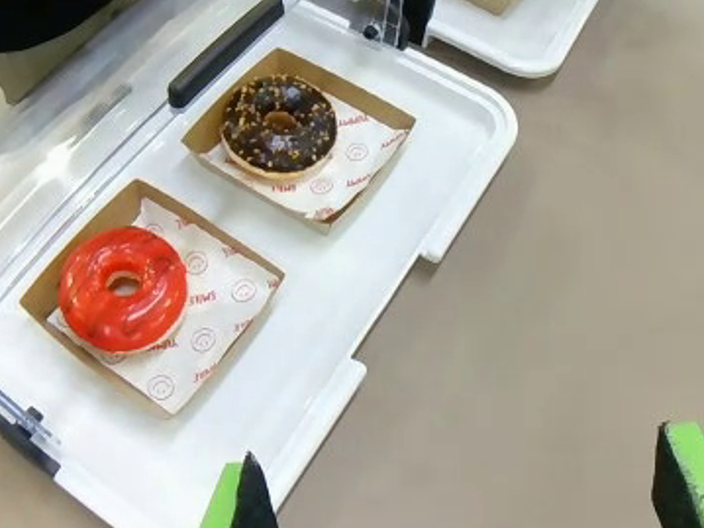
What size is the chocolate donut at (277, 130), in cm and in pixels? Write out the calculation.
Actual size ~ 9.1 cm
Edges: (222, 127), (336, 127)
Apparent size = 336 - 222 = 114 px
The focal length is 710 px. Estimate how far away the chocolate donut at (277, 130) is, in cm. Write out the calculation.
Depth = focal length * actual size / apparent size = 710 * 9.1 / 114 = 56.7 cm
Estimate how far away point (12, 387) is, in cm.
43.8
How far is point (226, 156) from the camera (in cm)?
55.2
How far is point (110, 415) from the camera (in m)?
0.444
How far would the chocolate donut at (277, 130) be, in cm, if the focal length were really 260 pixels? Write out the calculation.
Depth = focal length * actual size / apparent size = 260 * 9.1 / 114 = 20.8 cm
